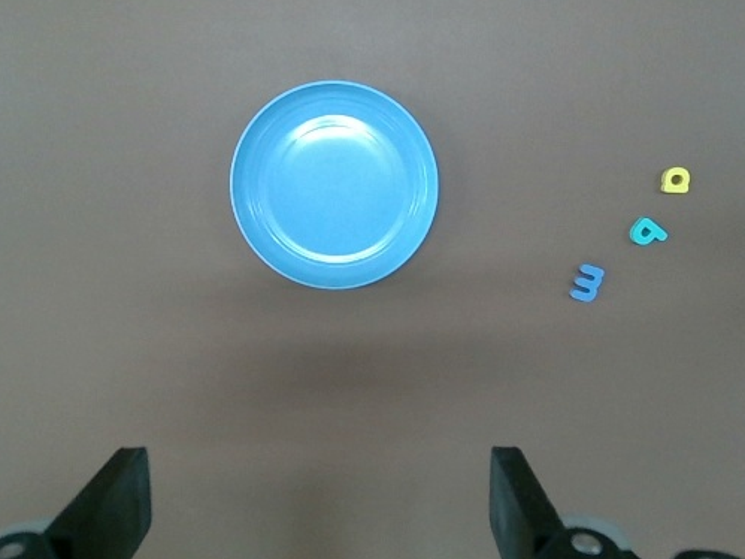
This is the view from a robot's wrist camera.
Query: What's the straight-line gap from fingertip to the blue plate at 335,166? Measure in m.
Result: around 0.422 meters
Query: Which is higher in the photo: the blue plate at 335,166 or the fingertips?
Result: the blue plate at 335,166
